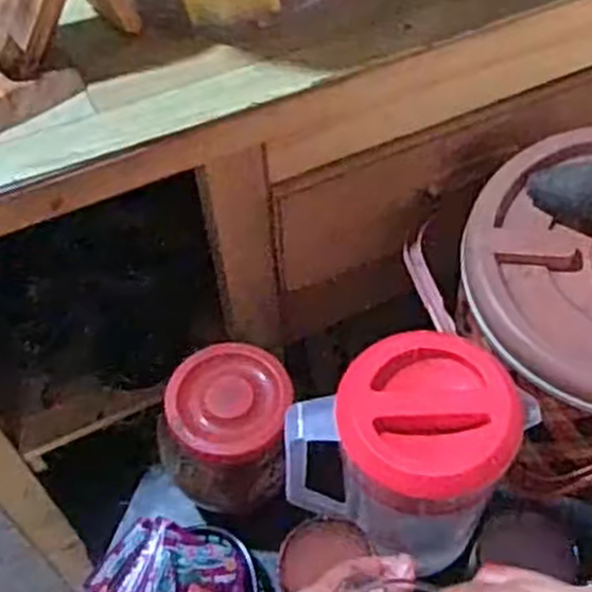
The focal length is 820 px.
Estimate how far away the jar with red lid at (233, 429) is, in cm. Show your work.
Endpoints: (225, 342), (225, 516)
True span ≈ 14.9 cm
Span in pixels = 516 - 342 = 174 px
Distance from the camera = focal length × true span / span in pixels = 820 × 14.9 / 174 = 70.2 cm
